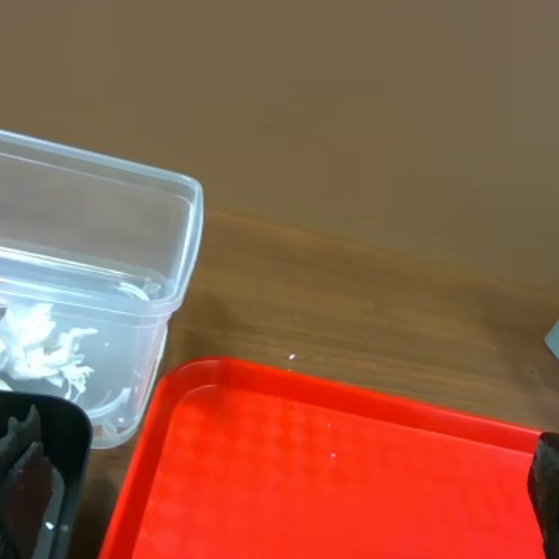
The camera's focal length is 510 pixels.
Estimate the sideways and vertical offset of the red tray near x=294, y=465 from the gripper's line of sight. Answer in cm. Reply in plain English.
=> It needs 0.3 cm to the right and 16.8 cm down.
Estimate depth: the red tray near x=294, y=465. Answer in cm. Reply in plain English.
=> Looks like 31.2 cm.
